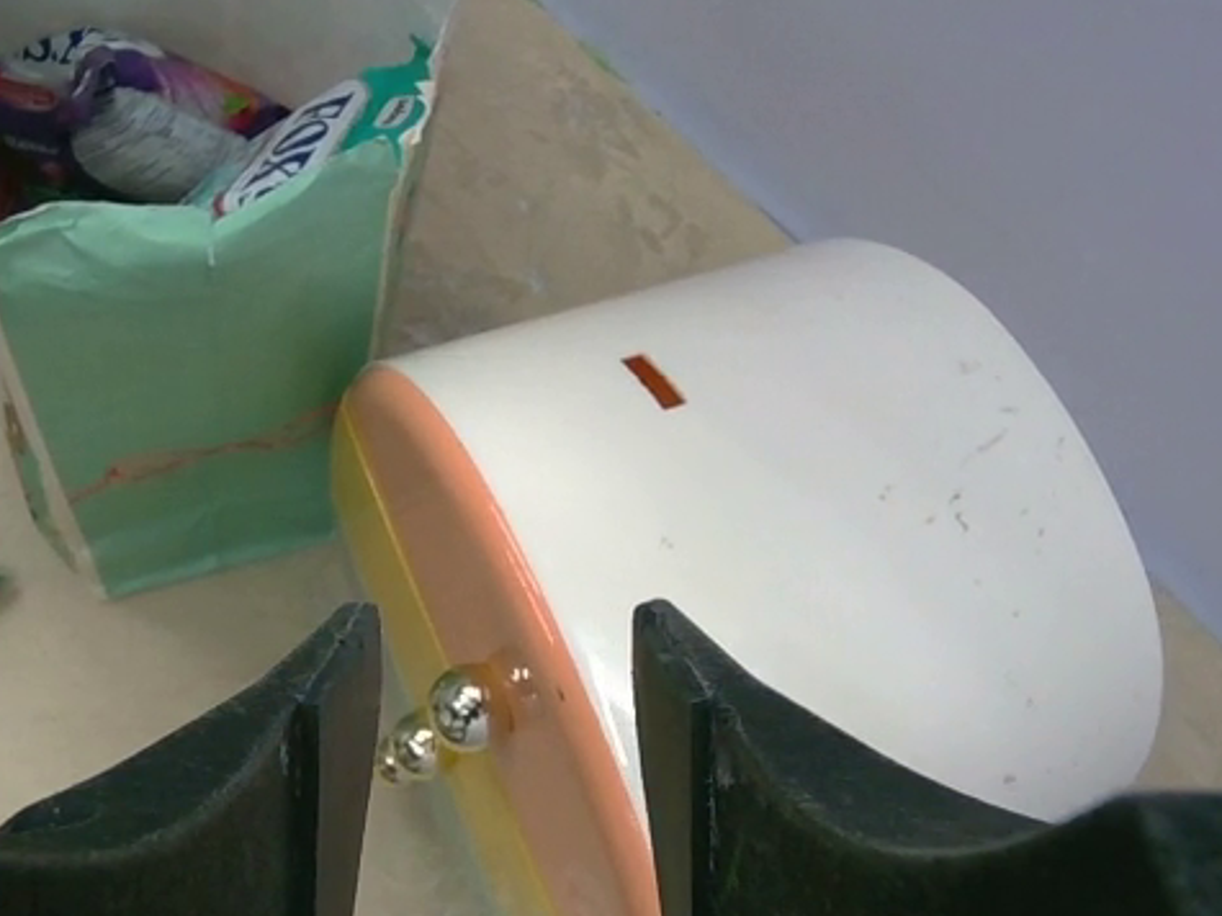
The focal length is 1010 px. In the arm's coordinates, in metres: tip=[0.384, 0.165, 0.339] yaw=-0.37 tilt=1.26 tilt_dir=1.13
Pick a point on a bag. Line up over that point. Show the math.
Bag: pixel (173, 351)
Going straight down, the gripper lands at: (423, 734)
Gap right in the image ≈ -0.072 m
Gap up in the image ≈ 0.104 m
Image right, in the arm's axes = (cos(yaw), sin(yaw)) = (cos(-0.37), sin(-0.37)) = (0.932, -0.362)
Image up, in the arm's axes = (-sin(yaw), cos(yaw)) = (0.362, 0.932)
Move = gap right · image right + gap up · image up = -0.072 · (0.932, -0.362) + 0.104 · (0.362, 0.932) = (-0.029, 0.123) m
New position = tip + move = (0.384, 0.165) + (-0.029, 0.123) = (0.355, 0.288) m
Length of the move = √((-0.029)² + 0.123²) = 0.126 m
Lined up already (within 0.02 m)? 0.126 ≥ 0.02, so no
